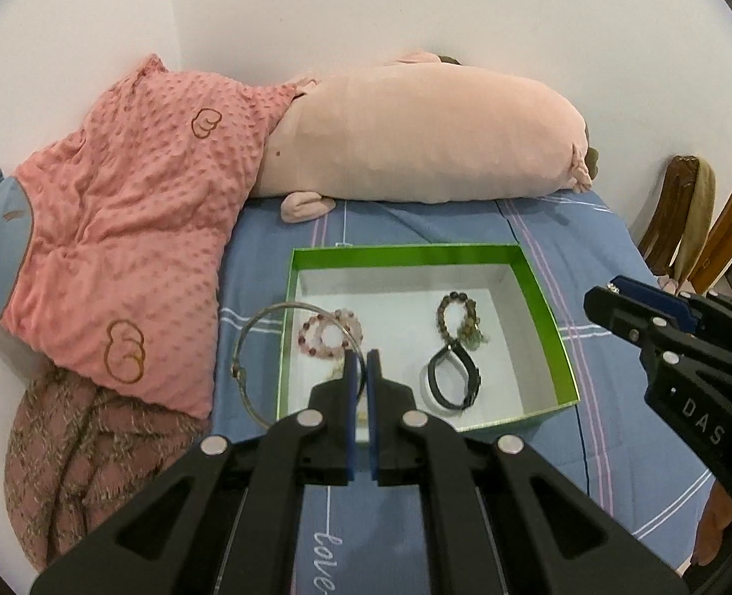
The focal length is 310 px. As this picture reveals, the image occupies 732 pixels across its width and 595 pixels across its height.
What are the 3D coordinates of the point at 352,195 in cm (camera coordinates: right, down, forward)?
(-2.0, -16.0, 46.6)

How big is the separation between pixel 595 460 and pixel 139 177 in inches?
25.46

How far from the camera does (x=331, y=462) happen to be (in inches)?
2.74

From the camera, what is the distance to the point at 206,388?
281 millimetres

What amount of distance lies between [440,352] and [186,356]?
25.6 cm

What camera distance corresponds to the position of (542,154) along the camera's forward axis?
1.357ft

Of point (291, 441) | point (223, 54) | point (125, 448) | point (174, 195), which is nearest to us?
point (291, 441)

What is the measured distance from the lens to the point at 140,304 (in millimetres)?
235

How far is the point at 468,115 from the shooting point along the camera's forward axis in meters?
0.393

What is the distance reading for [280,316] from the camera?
0.366m

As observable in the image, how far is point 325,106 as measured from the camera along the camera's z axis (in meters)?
0.420

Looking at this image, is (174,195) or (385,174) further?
(385,174)

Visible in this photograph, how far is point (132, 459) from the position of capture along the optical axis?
0.653 ft

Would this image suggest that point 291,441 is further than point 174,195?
No

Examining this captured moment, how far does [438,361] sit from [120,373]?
31.6cm

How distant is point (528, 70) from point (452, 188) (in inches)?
16.60

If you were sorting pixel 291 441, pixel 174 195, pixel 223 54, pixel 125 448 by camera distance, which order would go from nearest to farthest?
1. pixel 291 441
2. pixel 125 448
3. pixel 174 195
4. pixel 223 54

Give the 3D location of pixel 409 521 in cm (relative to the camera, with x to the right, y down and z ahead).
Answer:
(4.2, 21.4, 23.5)

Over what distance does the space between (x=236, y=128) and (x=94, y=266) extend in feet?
0.946

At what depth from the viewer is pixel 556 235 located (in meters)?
0.467

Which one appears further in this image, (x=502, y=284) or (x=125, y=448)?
(x=502, y=284)

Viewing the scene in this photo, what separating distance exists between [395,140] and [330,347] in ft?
1.000

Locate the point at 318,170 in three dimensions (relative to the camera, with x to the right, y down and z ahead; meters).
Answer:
(-0.071, -0.191, 0.436)
